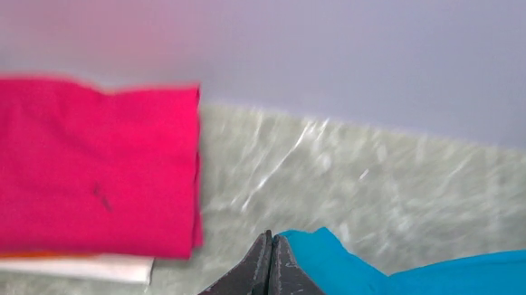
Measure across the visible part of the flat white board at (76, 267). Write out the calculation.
Physical size ~ 2.3 cm
Opposite edges: (76, 278), (77, 256)
Size in the image = sqrt((77 - 76)**2 + (278 - 256)**2) = 22 px
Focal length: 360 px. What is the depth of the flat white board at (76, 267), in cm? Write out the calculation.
Distance = focal length * physical size / size in the image = 360 * 2.3 / 22 = 37.6 cm
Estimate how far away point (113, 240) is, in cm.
33.6
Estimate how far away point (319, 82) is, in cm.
48.4
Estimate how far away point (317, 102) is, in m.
0.522
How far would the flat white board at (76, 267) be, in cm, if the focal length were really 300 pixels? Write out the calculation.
Distance = focal length * physical size / size in the image = 300 * 2.3 / 22 = 31.4 cm
